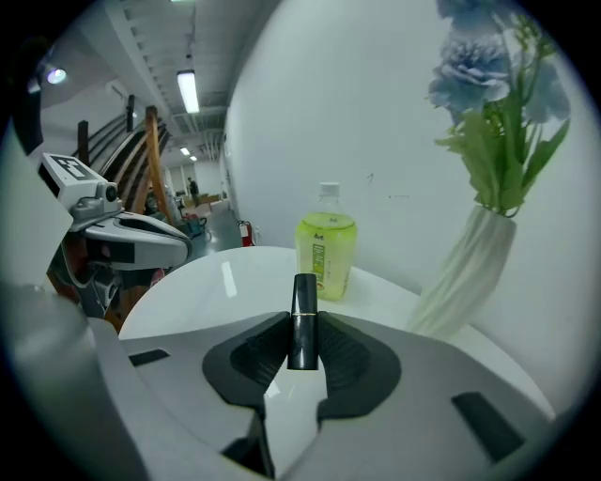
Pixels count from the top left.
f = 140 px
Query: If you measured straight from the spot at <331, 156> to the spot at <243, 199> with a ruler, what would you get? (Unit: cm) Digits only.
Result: 171.8
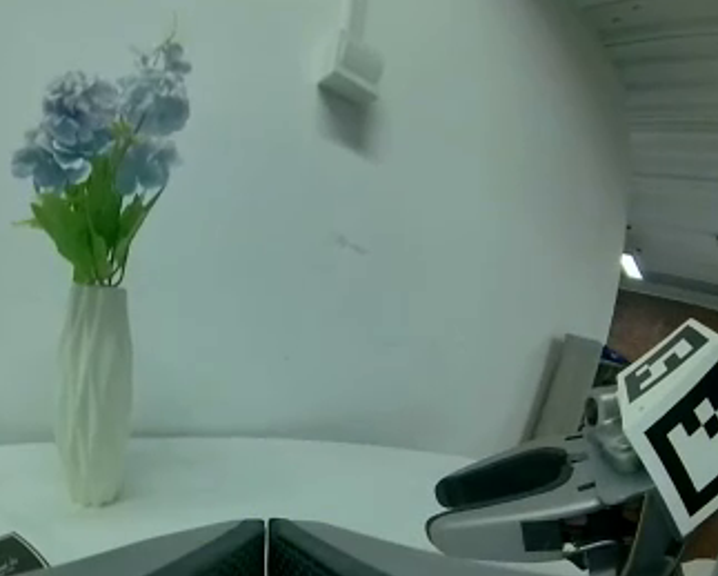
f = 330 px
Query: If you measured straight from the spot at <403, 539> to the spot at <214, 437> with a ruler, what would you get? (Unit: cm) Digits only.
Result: 29.4
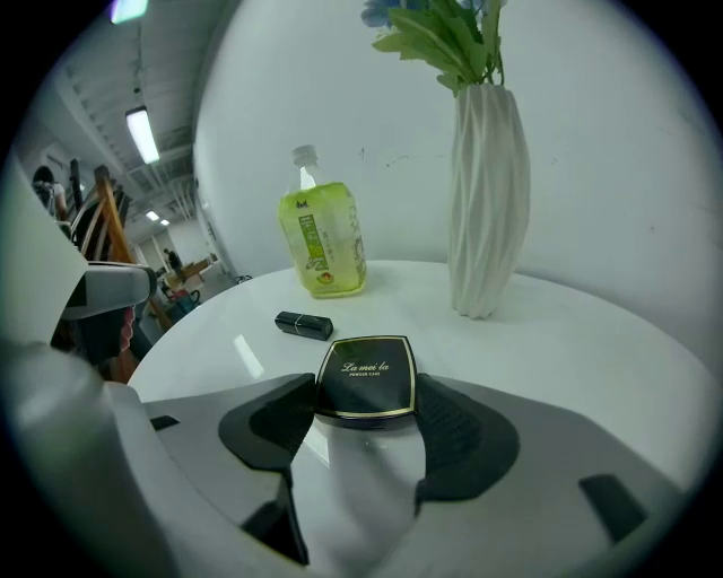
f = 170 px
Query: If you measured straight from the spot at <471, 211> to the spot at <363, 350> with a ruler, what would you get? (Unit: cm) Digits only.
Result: 13.2
